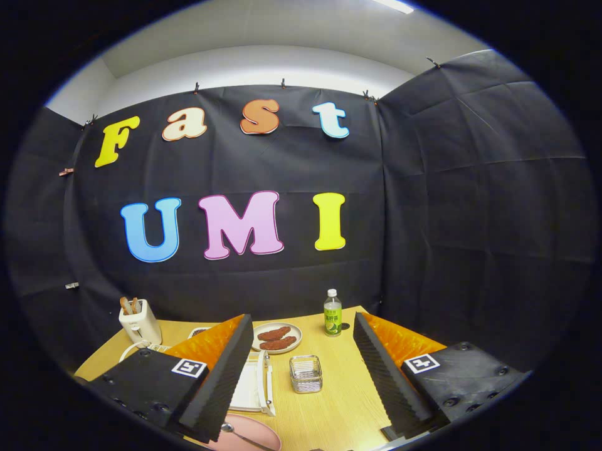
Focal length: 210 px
In camera coordinates, pixel (465, 242) has a depth of 25.5 inches.
Pixel (338, 240) and pixel (452, 335) sit about 31.5 inches from each other.
From the viewpoint of this photo, pixel (319, 148) is 37.0 inches away.
